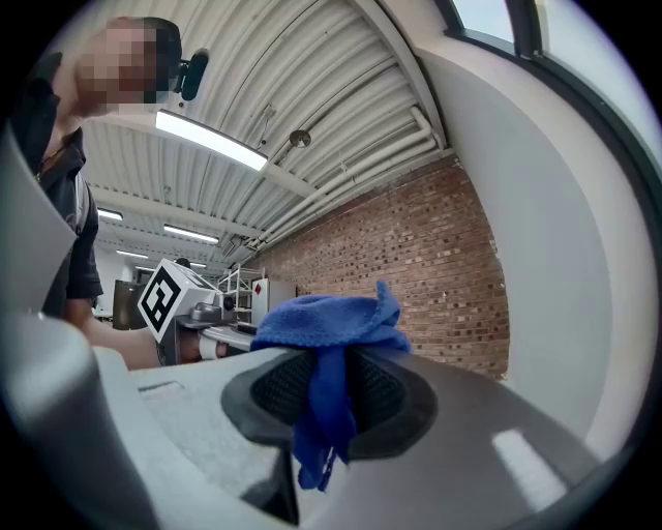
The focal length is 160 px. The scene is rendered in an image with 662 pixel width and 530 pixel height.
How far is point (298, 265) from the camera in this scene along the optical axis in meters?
2.767

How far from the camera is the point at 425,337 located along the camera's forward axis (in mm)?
1267

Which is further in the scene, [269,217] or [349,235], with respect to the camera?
[269,217]

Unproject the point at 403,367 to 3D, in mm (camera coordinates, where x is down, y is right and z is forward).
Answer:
(47, 32, 61)

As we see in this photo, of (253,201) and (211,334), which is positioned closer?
(211,334)

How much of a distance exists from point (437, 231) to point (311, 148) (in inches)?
68.13

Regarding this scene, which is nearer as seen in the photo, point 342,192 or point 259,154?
point 259,154

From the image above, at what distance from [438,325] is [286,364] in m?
1.582

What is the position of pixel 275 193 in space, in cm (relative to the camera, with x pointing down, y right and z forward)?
(-125.3, -100.3, 246.6)

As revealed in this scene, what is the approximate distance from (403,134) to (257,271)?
4.056 meters

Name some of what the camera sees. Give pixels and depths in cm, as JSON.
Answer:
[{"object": "blue cloth", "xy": [326, 316], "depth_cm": 9.3}]

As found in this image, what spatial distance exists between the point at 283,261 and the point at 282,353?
322.4 centimetres

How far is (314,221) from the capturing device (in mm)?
2653

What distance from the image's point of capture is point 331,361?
0.302 feet

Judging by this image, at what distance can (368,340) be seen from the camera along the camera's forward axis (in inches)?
3.47

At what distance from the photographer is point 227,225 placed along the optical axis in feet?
9.786

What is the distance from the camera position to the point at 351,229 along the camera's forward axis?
6.830 feet

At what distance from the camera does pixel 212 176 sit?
6.250 feet
